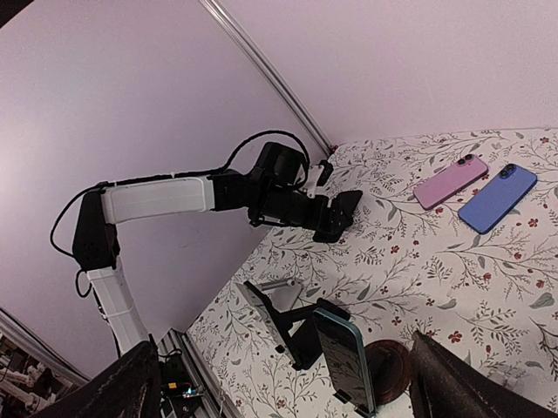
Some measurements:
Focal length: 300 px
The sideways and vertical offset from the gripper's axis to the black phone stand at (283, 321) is 0.4 centimeters right and 21.8 centimeters down.
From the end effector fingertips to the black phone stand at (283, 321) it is 30.9 centimeters.
